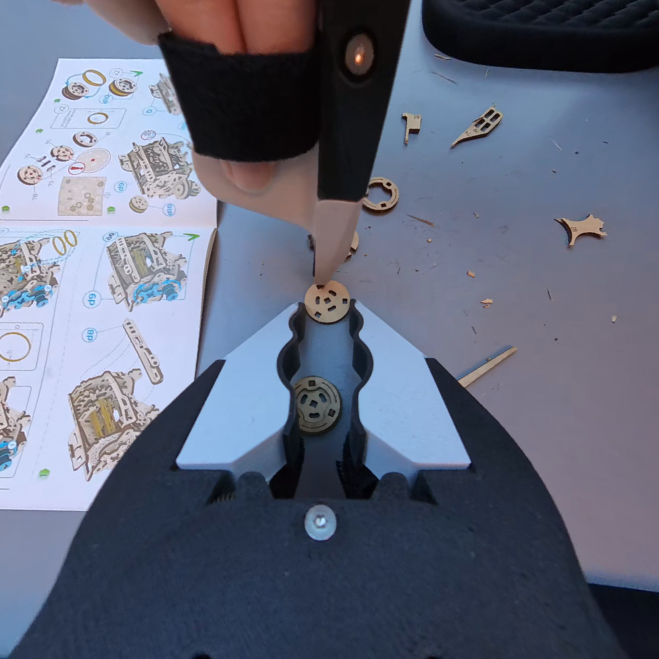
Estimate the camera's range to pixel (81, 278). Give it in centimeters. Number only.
15.6

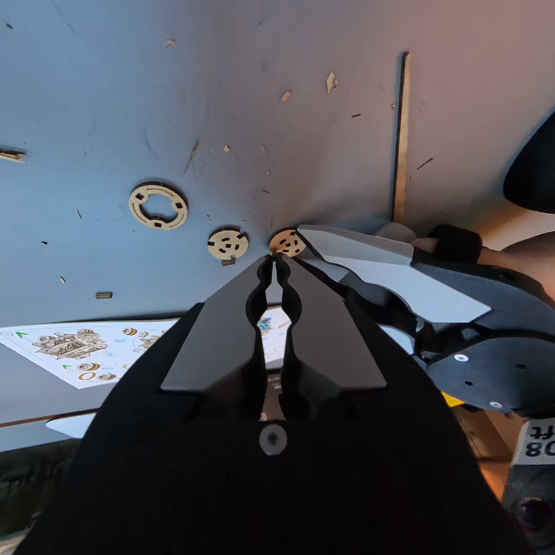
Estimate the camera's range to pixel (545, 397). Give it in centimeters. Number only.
11.8

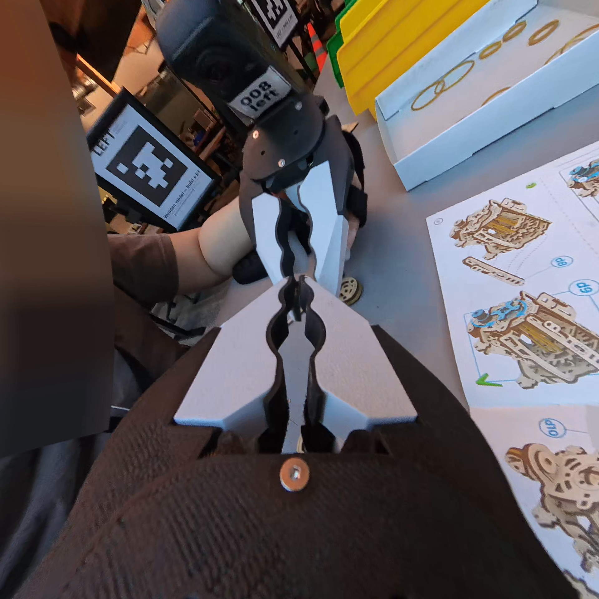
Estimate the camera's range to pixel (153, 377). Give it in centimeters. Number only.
31.9

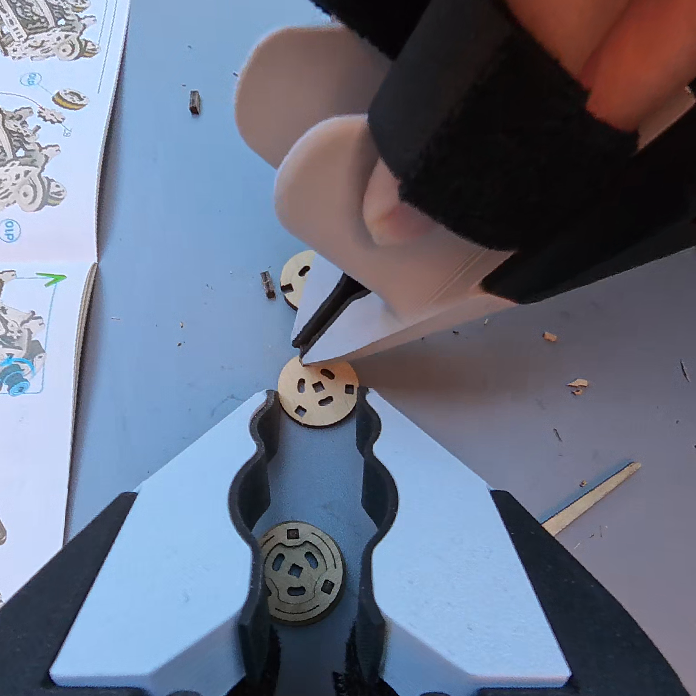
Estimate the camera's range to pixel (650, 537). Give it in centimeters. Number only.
14.2

